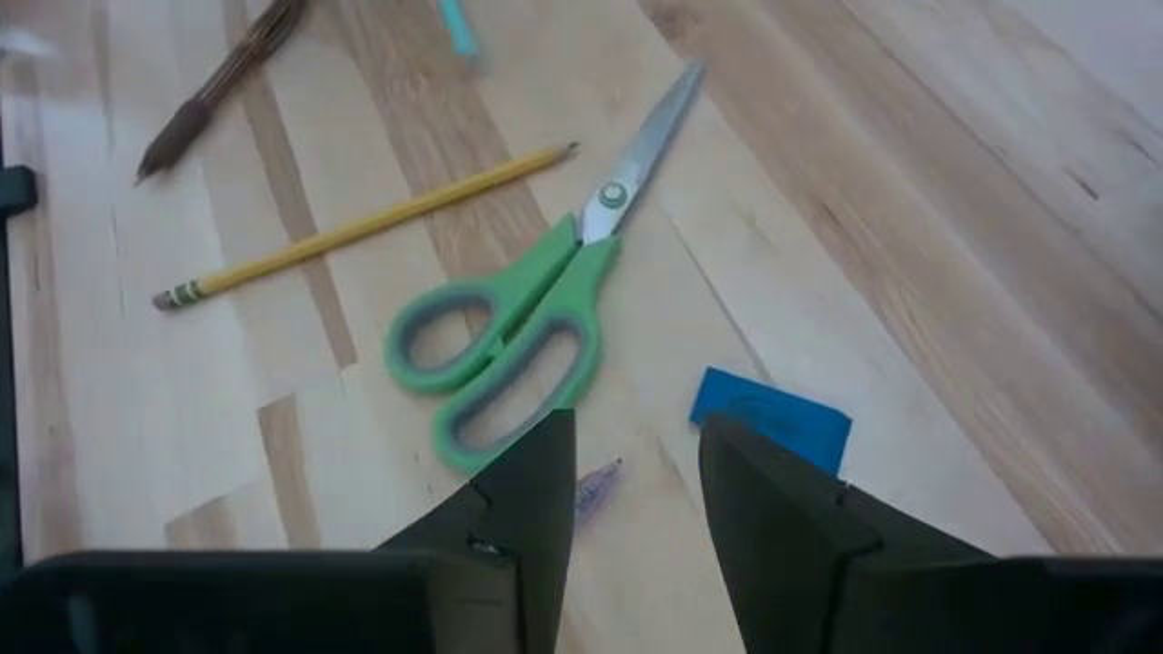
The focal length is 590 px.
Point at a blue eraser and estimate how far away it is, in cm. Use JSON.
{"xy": [805, 426], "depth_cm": 19.1}
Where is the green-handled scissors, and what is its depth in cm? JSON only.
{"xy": [538, 297], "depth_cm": 22.5}
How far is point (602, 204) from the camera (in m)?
0.235
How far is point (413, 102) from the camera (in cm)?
27.6
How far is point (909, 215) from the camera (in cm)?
22.0
